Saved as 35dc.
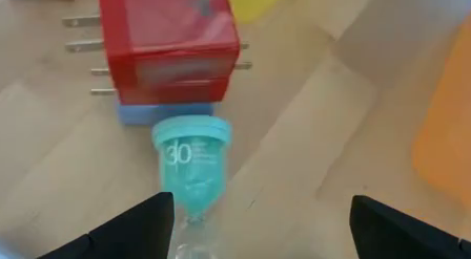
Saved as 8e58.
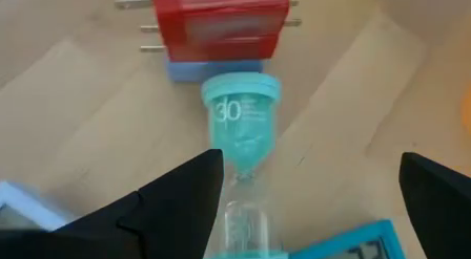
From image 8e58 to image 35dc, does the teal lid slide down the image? Yes.
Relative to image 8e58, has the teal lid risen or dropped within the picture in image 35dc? Dropped.
